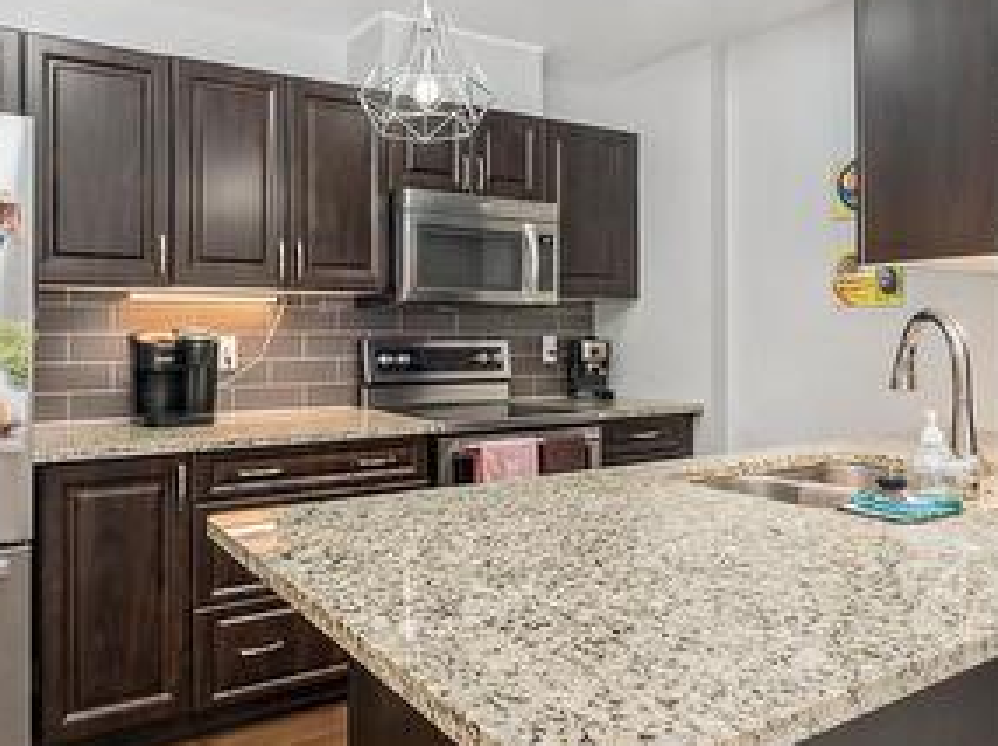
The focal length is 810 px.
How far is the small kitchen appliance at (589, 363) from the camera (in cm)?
396.0
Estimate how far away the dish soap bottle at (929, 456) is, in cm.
162.8
